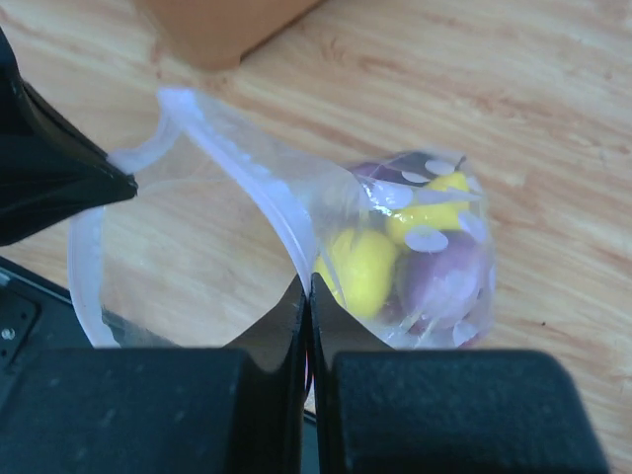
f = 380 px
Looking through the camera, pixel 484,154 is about 15.6 in away.
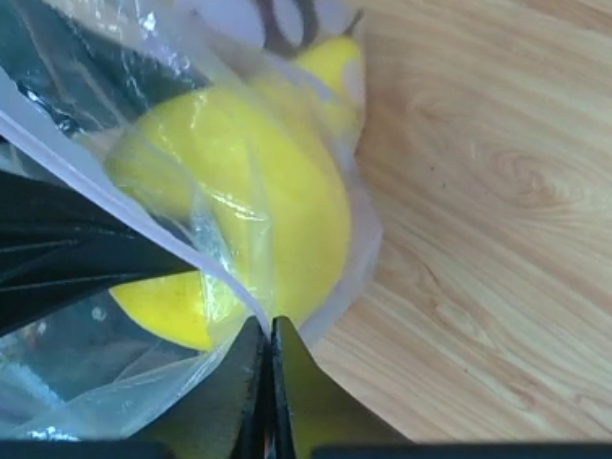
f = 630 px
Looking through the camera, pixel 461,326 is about 14.5 in away.
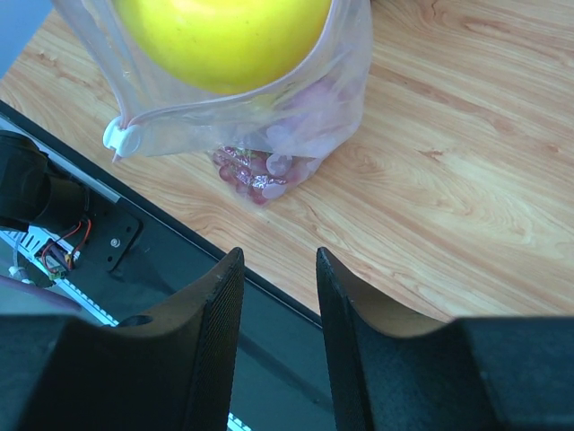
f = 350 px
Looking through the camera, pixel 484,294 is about 12.6 in away.
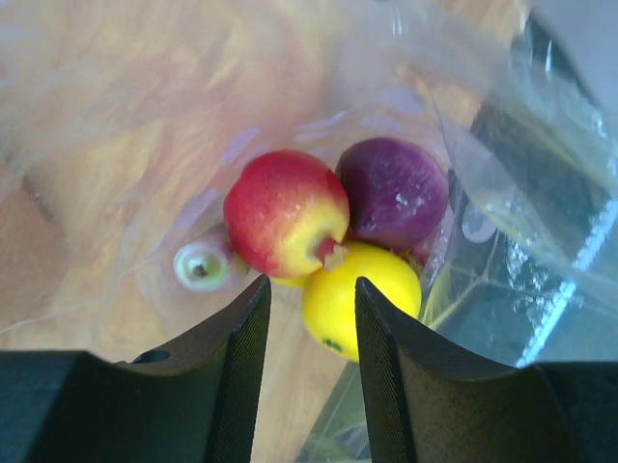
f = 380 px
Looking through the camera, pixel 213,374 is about 2.7 in away.
